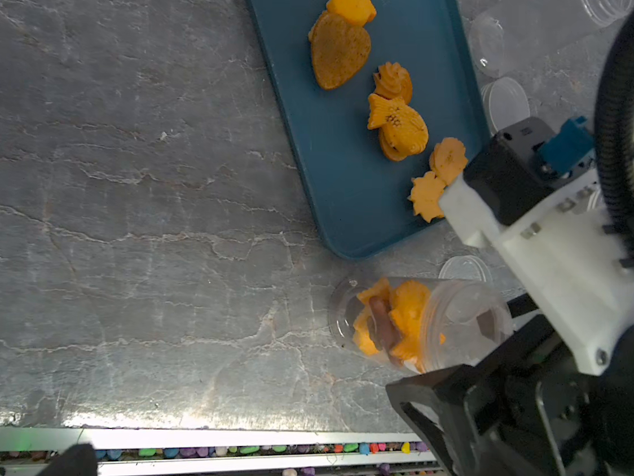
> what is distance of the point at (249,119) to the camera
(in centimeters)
29.3
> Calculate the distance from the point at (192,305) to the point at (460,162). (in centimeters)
27.5
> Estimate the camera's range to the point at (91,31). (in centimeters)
24.2
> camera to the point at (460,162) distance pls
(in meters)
0.379
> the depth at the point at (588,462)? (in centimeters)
14.4
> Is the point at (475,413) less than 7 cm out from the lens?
No
